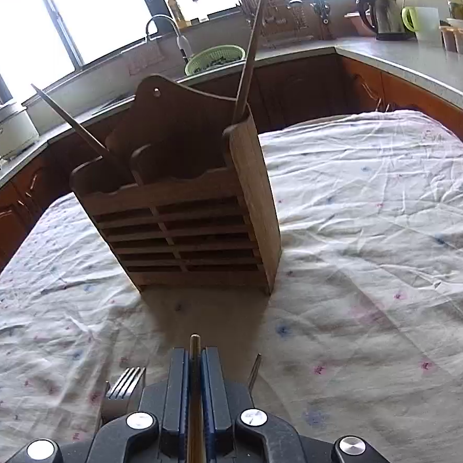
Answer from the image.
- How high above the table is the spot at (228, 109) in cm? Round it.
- Relative to the table, the height of the spot at (228, 109) is 14 cm.
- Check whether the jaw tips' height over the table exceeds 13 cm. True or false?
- false
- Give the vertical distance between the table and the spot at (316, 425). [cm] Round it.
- Measured up from the table, the spot at (316, 425) is at 0 cm.
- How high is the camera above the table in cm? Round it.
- The lens's height over the table is 20 cm.
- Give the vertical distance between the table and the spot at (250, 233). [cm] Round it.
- Relative to the table, the height of the spot at (250, 233) is 6 cm.
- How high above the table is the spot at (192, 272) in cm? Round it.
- Measured up from the table, the spot at (192, 272) is at 2 cm.
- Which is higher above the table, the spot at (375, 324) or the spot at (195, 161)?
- Of the spot at (375, 324) and the spot at (195, 161), the spot at (195, 161) is higher.
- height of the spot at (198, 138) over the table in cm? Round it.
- Measured up from the table, the spot at (198, 138) is at 12 cm.
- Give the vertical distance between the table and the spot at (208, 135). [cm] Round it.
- Relative to the table, the height of the spot at (208, 135) is 12 cm.
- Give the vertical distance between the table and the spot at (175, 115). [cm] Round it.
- The spot at (175, 115) is 14 cm above the table.
